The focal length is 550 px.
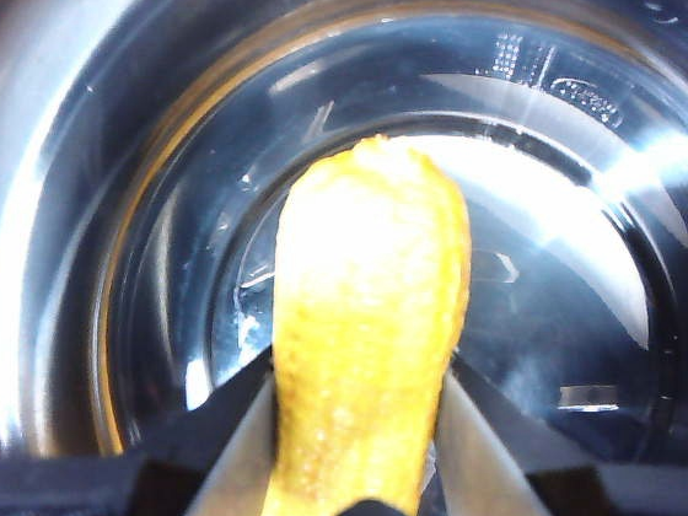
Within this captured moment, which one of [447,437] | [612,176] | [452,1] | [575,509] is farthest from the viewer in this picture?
[612,176]

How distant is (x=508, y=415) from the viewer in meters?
0.096

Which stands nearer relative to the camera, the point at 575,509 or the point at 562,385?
the point at 575,509

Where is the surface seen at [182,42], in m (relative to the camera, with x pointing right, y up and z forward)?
(-0.037, 0.049, 0.128)

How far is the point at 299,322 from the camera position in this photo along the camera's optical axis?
10.5cm

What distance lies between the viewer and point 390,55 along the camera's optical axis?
15.0 cm

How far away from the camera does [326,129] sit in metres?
0.167

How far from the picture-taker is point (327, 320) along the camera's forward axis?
4.02 inches

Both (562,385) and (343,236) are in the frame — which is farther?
(562,385)

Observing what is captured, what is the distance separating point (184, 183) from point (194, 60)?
1.38 inches

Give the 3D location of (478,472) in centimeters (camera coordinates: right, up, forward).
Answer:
(1.9, -3.1, 7.9)

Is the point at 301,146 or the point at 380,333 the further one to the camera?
the point at 301,146

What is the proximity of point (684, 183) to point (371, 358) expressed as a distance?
10.7cm

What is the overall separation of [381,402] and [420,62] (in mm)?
96

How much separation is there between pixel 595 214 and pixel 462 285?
8.1 centimetres

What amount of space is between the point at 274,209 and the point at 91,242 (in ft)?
0.172

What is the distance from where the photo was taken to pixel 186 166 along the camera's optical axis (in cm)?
15.3

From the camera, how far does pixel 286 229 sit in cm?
10.7

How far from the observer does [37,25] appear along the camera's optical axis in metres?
0.106

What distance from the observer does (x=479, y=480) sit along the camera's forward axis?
0.077 metres

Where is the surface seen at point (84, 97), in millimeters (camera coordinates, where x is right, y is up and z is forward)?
(-55, 34, 120)

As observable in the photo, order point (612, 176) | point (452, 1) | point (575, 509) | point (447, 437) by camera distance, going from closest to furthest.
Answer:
point (575, 509) → point (447, 437) → point (452, 1) → point (612, 176)

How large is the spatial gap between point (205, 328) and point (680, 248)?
14.1cm
